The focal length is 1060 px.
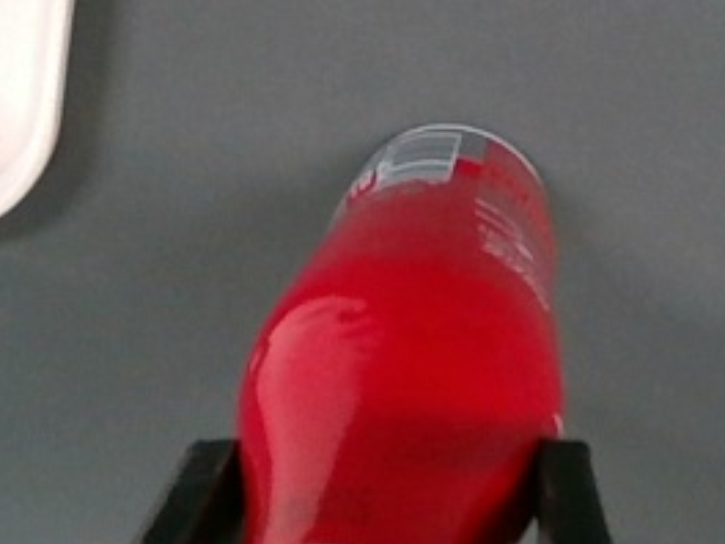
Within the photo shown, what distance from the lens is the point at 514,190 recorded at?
0.762 ft

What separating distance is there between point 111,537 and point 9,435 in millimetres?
40

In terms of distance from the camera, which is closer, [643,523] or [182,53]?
[182,53]

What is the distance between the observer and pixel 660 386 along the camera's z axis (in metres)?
0.283

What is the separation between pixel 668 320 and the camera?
0.277m

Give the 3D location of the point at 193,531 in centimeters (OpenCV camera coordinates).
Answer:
(-2.0, 3.0, 13.2)

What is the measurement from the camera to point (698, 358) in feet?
0.917

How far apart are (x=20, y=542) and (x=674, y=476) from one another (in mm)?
182

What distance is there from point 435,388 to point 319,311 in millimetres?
24

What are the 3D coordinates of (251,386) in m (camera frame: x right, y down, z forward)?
(-0.016, 0.016, 0.159)

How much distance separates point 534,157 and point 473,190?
63mm

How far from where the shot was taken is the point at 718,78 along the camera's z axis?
25.6 centimetres

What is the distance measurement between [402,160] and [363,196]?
21 mm

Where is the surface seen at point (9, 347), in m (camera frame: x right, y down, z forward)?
(-0.094, 0.019, 0.297)

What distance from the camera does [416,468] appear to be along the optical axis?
0.429 ft

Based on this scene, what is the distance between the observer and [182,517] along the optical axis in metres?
0.134

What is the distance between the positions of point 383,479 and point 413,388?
17 millimetres

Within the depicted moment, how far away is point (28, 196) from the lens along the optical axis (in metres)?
0.283

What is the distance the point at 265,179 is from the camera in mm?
276
